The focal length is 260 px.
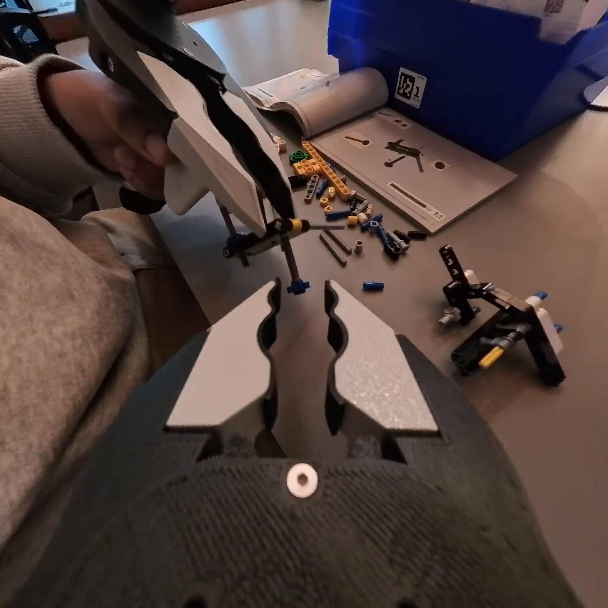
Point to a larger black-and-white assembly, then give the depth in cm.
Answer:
(506, 332), 15.4 cm

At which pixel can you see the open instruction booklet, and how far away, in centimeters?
[411,171], 26.5 centimeters

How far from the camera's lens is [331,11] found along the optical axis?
32.3cm

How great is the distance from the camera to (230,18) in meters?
0.560

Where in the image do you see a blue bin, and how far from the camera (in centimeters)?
(477,82), 24.4 centimeters

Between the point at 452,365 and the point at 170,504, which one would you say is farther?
the point at 452,365

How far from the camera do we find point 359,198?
9.71 inches

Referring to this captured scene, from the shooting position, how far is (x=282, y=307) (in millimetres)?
193

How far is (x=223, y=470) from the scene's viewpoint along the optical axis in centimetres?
5.1

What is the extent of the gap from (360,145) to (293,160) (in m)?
0.080

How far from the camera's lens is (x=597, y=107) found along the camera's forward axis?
319mm

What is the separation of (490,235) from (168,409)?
10.47 inches

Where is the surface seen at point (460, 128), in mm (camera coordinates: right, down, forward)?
(172, -192, 280)

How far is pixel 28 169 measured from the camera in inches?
7.30

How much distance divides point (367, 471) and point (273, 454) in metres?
0.114

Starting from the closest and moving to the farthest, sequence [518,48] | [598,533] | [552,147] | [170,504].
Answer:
[170,504]
[598,533]
[518,48]
[552,147]

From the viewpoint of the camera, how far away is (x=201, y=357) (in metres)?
0.083

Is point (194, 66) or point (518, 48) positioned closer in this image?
point (194, 66)

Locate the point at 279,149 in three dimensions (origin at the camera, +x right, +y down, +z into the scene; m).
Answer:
(-0.028, -0.178, 0.293)

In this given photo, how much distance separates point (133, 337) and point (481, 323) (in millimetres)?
250
